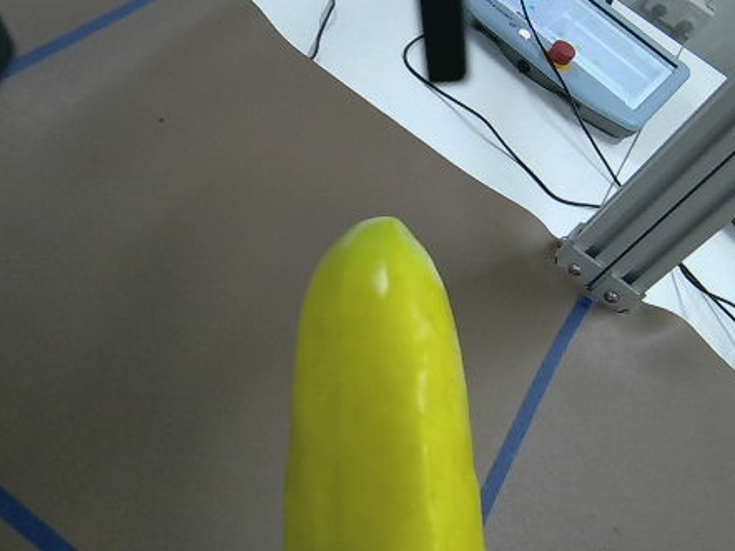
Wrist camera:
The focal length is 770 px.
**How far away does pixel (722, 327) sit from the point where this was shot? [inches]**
roughly 31.6 in

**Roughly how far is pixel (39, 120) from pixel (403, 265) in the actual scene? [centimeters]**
roughly 38.2 cm

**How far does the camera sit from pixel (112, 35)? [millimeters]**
roughly 541 mm

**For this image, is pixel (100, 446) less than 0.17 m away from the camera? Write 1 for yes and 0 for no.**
0

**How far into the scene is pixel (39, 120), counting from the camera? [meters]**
roughly 0.473 m

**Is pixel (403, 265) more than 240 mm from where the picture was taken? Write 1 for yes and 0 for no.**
0

